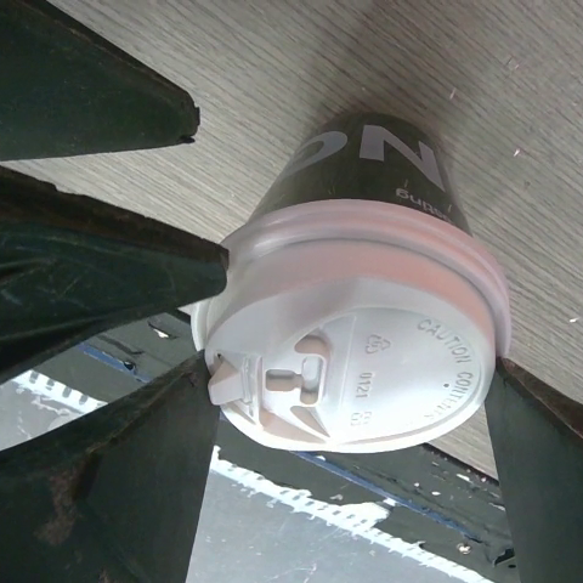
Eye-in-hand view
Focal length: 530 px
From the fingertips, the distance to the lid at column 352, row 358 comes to 1 inch.
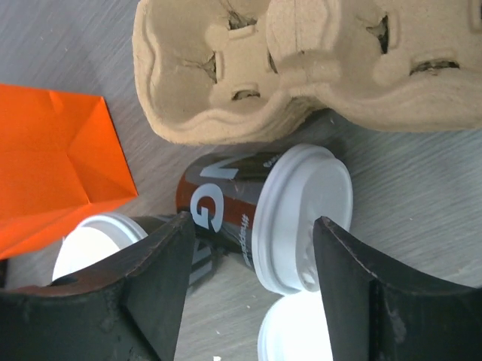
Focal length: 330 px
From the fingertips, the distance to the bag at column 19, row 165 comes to 8 inches.
